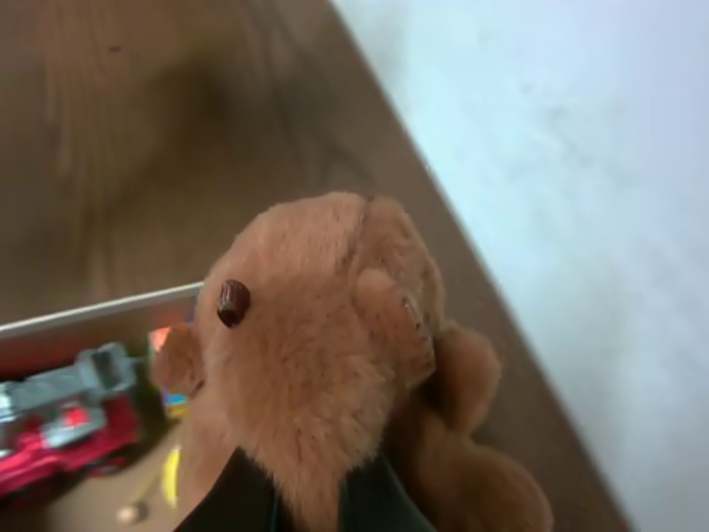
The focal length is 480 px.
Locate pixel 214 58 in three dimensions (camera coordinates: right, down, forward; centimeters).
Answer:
(-14.8, -22.0, 49.3)

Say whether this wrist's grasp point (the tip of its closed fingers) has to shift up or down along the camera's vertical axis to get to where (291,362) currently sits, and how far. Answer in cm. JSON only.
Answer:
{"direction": "up", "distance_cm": 1.7}

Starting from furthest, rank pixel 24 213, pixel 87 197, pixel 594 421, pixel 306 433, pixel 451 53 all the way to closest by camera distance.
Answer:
1. pixel 451 53
2. pixel 594 421
3. pixel 87 197
4. pixel 24 213
5. pixel 306 433

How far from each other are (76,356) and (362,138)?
0.356 metres

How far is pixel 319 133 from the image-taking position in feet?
1.613

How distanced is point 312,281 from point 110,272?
316mm

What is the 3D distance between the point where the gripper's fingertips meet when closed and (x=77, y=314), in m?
0.193

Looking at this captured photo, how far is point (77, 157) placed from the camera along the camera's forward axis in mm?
388

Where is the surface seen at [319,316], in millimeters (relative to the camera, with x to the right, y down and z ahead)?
(-7, 10, 90)

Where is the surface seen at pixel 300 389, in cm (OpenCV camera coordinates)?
(-0.9, 2.1, 8.2)

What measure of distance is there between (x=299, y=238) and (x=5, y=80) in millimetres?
453

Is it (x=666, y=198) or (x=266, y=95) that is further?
(x=266, y=95)

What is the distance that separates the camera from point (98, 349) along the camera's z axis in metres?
0.253

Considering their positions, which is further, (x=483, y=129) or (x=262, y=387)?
(x=483, y=129)

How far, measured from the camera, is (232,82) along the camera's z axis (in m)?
0.486

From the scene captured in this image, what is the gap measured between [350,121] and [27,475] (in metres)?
0.419

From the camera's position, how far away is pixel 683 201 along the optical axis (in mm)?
318

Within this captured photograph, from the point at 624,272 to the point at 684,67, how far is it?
0.449 feet

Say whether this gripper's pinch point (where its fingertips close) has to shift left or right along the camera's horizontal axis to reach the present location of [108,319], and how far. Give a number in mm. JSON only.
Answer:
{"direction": "left", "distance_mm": 122}

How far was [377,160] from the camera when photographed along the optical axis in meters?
0.501

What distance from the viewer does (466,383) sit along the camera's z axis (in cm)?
10.7

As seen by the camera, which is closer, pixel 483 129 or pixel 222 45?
pixel 483 129

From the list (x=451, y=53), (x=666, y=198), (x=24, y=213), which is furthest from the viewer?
(x=451, y=53)

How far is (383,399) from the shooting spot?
8.5cm

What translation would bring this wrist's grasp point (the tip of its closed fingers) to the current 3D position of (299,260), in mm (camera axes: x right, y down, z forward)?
(-2, -36, 4)

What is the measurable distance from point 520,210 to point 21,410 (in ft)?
1.274

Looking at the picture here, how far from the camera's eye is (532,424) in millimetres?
420
